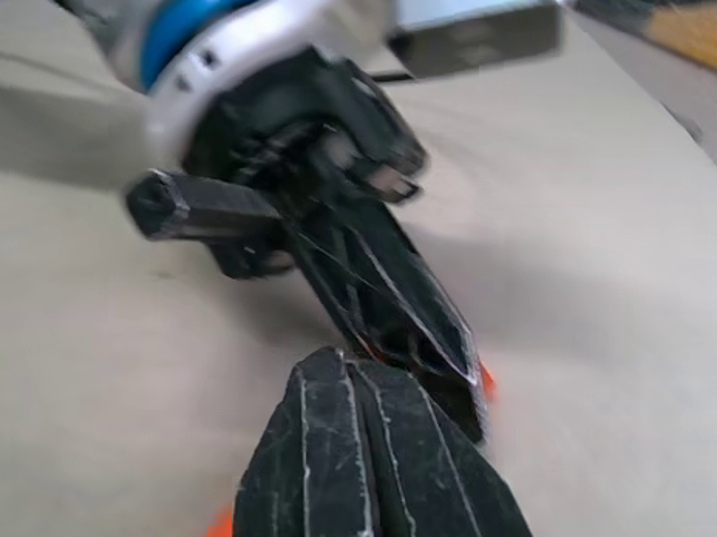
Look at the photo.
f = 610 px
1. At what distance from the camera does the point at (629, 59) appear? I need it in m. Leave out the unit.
0.394
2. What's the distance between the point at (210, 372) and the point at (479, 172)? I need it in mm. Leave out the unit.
146
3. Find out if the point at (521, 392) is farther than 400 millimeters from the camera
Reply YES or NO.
NO
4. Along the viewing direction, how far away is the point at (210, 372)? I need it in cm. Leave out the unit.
15.7
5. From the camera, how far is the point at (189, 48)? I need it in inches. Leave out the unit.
6.1
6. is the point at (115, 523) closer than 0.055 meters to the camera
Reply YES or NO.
NO
